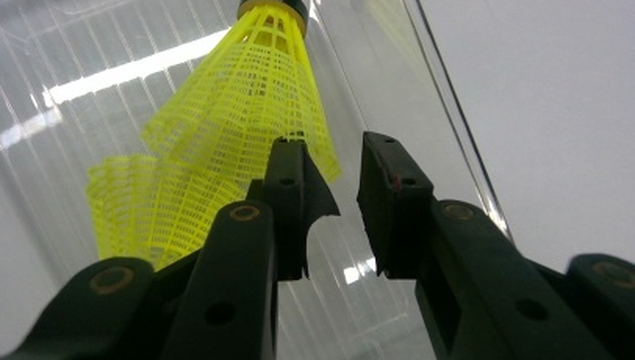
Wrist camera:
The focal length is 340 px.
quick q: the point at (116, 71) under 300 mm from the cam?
yes
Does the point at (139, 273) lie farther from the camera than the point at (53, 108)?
no
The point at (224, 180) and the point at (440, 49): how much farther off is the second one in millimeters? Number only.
35
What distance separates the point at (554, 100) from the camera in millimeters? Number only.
165
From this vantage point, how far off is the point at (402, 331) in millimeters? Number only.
162
